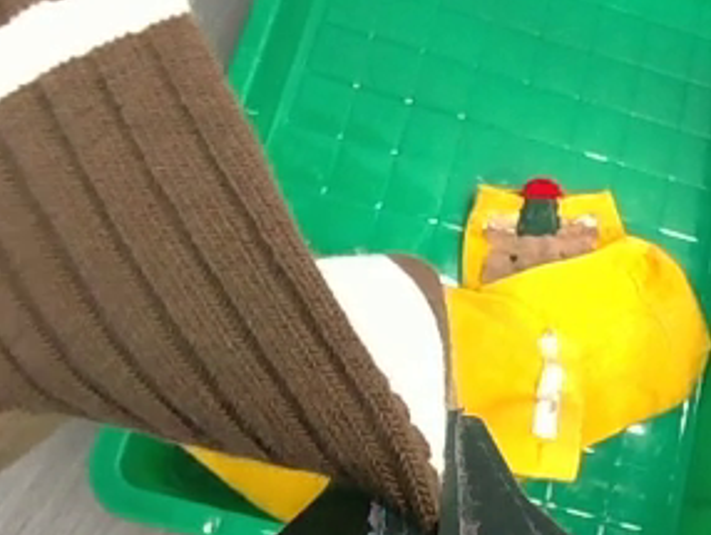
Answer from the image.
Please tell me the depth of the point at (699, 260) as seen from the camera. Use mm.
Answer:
About 446 mm
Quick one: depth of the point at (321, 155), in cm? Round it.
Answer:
About 45 cm
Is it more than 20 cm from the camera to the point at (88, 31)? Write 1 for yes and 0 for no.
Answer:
0
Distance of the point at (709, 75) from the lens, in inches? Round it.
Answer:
About 19 in
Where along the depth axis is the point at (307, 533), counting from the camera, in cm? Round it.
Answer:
About 9 cm
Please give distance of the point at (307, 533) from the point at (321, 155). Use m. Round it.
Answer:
About 0.36 m
